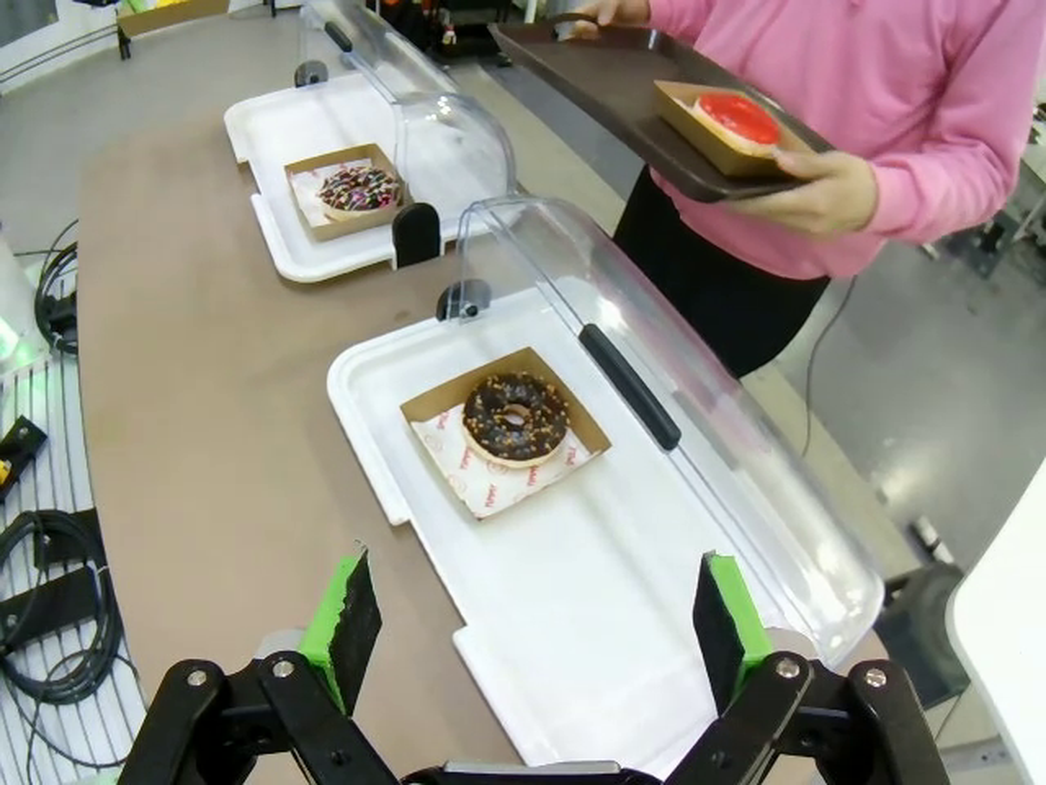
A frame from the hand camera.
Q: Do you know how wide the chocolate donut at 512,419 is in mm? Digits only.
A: 92
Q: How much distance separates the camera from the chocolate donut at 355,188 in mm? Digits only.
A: 657
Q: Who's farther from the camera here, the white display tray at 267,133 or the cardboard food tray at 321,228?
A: white display tray
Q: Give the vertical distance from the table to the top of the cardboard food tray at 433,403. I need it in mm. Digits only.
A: 32
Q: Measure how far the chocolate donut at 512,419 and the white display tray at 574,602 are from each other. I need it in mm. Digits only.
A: 167
